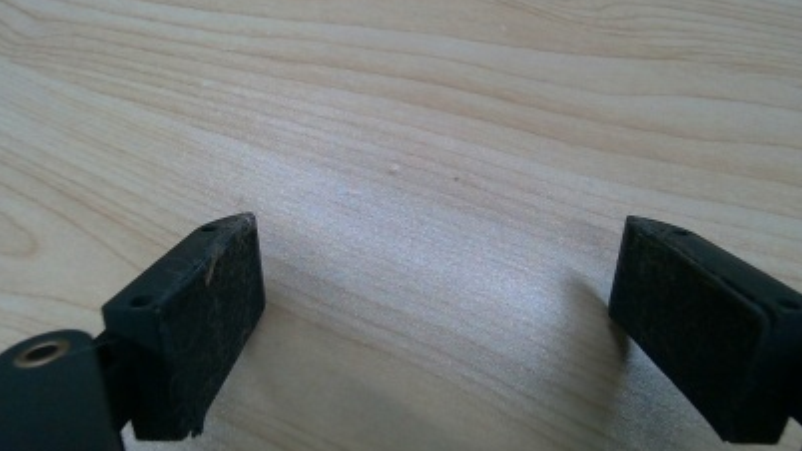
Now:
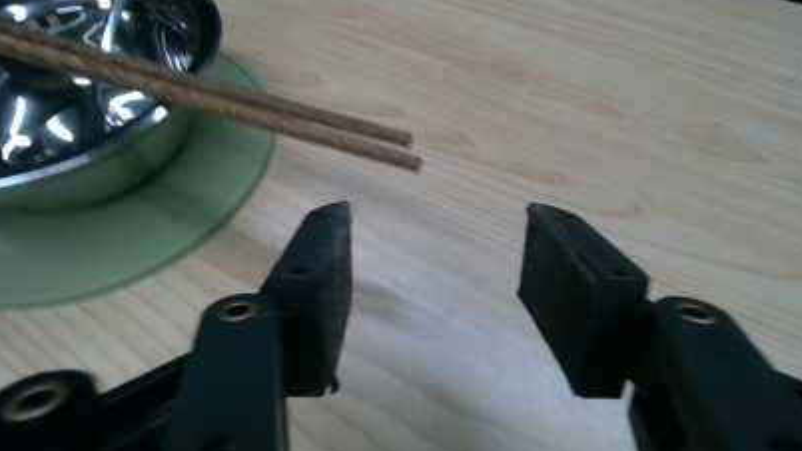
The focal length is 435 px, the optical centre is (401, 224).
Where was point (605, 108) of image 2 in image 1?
out of view
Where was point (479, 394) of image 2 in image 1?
out of view
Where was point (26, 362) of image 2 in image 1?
out of view
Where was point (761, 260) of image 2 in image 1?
out of view
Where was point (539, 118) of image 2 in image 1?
out of view
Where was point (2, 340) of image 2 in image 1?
out of view
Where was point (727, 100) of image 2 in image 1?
out of view
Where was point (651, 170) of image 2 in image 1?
out of view
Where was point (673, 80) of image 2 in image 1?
out of view
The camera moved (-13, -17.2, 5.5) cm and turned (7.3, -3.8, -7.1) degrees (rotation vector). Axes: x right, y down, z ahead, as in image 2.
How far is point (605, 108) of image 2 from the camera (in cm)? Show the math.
Same point in image 1: out of view, so can't triangulate
Depth ≈ 22.0 cm
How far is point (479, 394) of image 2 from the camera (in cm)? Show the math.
Same point in image 1: out of view, so can't triangulate
Depth ≈ 13.9 cm
